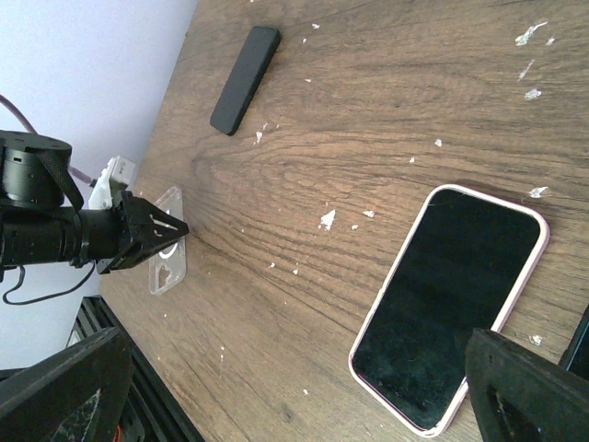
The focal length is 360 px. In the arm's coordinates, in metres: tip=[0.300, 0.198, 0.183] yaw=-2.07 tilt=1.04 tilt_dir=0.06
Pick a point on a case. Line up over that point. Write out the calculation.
Case: at (176, 262)
Spot straight below the gripper: (492, 358)
Error right in the image ≈ -0.378 m
Error up in the image ≈ 0.127 m
Image right, in the arm's axes = (cos(yaw), sin(yaw)) = (cos(-2.07), sin(-2.07)) = (-0.479, -0.878)
Image up, in the arm's axes = (-sin(yaw), cos(yaw)) = (0.878, -0.479)
Move = error right * image right + error up * image up = -0.378 * (-0.479, -0.878) + 0.127 * (0.878, -0.479) = (0.293, 0.271) m
Target = tip + move = (0.300, 0.198) + (0.293, 0.271) = (0.593, 0.469) m
Length of the move = sqrt(0.293^2 + 0.271^2) = 0.399 m
Lined up before the move (within 0.02 m)? 0.399 >= 0.02, so no
